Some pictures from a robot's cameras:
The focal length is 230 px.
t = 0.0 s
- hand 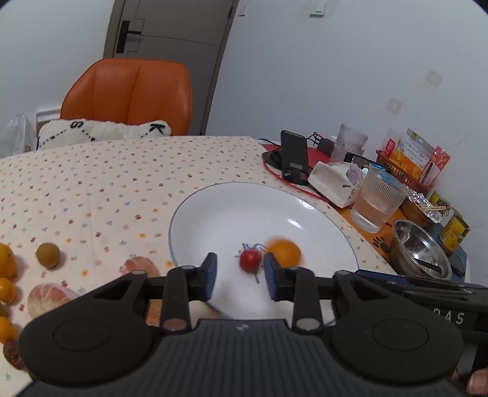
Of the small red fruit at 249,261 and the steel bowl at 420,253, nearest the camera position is the small red fruit.
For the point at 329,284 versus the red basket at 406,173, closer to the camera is the point at 329,284.
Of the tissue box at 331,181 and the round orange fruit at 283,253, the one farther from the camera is the tissue box.
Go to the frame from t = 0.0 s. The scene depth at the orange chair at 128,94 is 64 cm.
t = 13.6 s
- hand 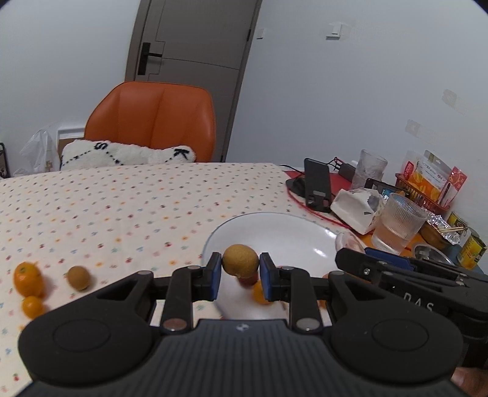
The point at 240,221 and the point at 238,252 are 13 cm apart.
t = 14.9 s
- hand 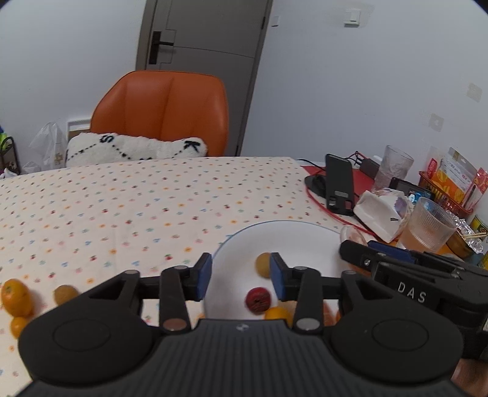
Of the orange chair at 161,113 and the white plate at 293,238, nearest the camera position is the white plate.
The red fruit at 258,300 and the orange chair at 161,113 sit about 68 cm from each other.
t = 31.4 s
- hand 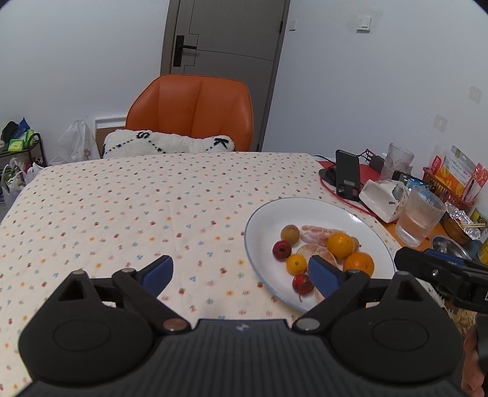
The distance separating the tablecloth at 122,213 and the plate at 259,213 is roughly 20 cm.
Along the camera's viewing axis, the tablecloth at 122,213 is 31 cm out.
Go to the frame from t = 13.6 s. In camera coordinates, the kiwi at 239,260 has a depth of 15 cm.
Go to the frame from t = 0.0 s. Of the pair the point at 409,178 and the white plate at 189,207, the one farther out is the point at 409,178.
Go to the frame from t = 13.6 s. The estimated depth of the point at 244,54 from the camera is 149 cm.
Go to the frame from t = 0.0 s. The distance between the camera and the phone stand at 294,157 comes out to 44 cm.
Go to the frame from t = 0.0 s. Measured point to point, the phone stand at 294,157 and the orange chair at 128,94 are 60 cm apart.
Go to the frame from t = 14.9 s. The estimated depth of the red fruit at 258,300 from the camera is 19 cm.
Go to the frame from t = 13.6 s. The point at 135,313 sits 6 cm from the camera.
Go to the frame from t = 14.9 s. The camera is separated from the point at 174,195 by 33 cm.
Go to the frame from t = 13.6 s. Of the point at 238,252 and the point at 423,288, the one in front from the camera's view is the point at 423,288.
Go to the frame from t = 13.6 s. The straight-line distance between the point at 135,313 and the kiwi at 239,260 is 10 cm.
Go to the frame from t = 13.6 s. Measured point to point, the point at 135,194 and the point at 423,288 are 38 cm apart.
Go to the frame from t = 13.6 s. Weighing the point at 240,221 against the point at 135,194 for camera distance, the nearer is the point at 240,221.
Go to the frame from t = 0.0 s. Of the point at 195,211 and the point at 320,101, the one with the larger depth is the point at 320,101.
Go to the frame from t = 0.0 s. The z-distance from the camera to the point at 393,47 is 56 cm.
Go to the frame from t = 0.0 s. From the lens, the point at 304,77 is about 95 cm away.
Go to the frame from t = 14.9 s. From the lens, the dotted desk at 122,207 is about 29 cm away.
